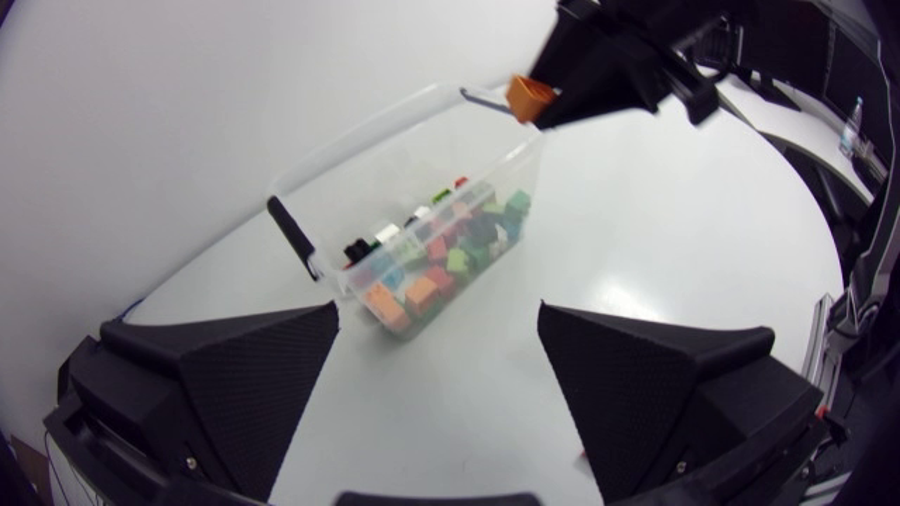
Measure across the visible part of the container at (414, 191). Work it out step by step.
Physical span ≈ 22.9 cm
Edges: (360, 126), (482, 271)
Span in the image = √((482 - 360)² + (271 - 126)²) = 189 px
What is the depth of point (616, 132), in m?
0.57
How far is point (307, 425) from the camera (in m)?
0.30
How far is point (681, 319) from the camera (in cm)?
29.9
